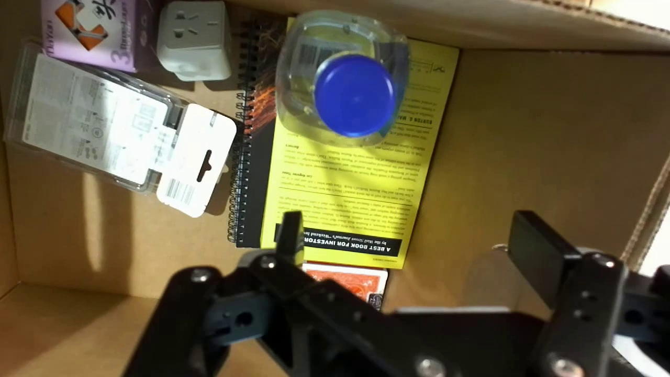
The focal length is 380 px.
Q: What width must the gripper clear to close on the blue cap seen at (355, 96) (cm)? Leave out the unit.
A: 2.9
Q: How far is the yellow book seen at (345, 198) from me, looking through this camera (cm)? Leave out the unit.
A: 34.9
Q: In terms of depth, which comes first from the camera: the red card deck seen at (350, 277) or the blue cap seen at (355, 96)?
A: blue cap
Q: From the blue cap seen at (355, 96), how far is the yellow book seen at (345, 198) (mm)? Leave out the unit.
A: 215
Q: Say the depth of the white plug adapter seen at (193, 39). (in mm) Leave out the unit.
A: 282
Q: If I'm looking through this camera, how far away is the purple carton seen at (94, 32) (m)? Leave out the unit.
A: 0.266
